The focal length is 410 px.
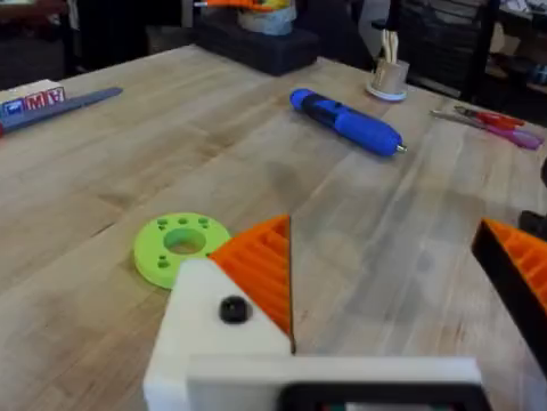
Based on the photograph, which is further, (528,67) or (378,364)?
(528,67)

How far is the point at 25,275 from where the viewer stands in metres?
0.350

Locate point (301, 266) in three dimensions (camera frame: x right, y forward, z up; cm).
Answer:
(2.8, 40.4, -6.0)

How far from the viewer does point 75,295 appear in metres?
0.342

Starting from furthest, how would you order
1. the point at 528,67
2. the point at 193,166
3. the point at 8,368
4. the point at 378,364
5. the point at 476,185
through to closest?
the point at 528,67, the point at 476,185, the point at 193,166, the point at 8,368, the point at 378,364

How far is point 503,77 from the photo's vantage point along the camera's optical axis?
1.731m

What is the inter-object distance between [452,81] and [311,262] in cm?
162.5

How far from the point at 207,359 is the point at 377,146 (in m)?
0.516

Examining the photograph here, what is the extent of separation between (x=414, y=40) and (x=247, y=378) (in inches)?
77.09

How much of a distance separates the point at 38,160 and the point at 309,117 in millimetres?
404

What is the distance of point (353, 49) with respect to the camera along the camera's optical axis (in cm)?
156.8

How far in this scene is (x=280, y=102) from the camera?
0.729 m

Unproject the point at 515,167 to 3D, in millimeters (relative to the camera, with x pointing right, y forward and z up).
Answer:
(392, 659, 62)

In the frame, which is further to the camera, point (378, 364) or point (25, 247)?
point (25, 247)

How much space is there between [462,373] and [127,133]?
0.533 metres

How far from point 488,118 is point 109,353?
2.512 ft

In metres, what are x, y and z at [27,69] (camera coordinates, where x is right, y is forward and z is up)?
(-1.520, 2.627, 0.844)

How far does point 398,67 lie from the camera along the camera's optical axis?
77.9 cm

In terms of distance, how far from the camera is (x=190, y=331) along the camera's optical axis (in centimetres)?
14.6

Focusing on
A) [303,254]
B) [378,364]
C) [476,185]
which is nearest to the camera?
[378,364]

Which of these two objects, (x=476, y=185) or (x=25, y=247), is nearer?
(x=25, y=247)

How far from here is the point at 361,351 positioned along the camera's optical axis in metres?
0.335

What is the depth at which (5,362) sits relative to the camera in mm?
289
